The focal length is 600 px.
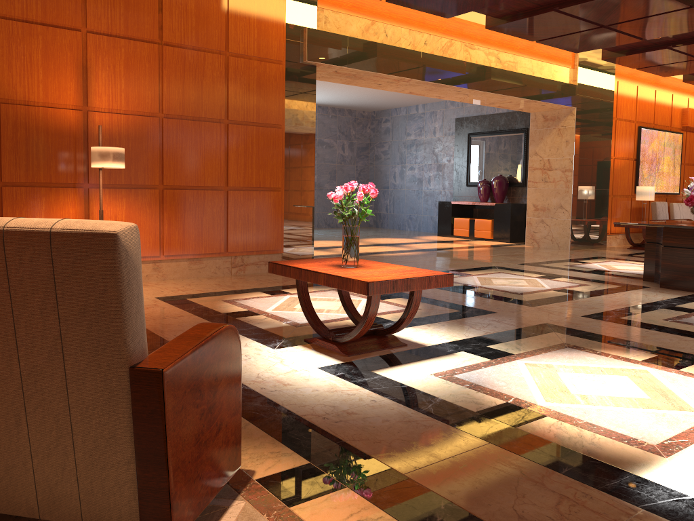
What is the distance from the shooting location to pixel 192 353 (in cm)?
178

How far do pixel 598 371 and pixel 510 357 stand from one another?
0.53m

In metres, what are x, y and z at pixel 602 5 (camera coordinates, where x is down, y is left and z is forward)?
(-2.70, -2.99, 7.01)

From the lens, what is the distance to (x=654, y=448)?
2.53 m

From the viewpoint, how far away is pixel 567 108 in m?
11.6

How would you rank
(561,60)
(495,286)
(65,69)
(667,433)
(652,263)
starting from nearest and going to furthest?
(667,433)
(65,69)
(495,286)
(652,263)
(561,60)

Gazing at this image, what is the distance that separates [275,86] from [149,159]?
1.88m

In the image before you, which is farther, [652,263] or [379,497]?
[652,263]

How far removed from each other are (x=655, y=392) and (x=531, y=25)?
5937mm

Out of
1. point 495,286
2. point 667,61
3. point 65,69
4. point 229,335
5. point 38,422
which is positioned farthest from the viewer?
point 667,61

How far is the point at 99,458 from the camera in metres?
1.71

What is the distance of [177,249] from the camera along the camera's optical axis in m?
6.95

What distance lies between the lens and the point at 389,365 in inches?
145

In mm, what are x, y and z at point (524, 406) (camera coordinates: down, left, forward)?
(850, -886, 3003)

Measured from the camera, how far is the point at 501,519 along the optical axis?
1.96 meters

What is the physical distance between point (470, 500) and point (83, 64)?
19.3 feet

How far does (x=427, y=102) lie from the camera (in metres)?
16.0

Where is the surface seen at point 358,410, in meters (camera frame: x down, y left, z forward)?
(0.84, -0.06, 2.92)

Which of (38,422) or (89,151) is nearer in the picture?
(38,422)

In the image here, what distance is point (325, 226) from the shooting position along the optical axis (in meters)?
17.4

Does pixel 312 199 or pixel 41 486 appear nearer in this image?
pixel 41 486

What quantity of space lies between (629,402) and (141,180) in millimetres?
5362

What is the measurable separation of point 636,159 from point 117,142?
11.0 m
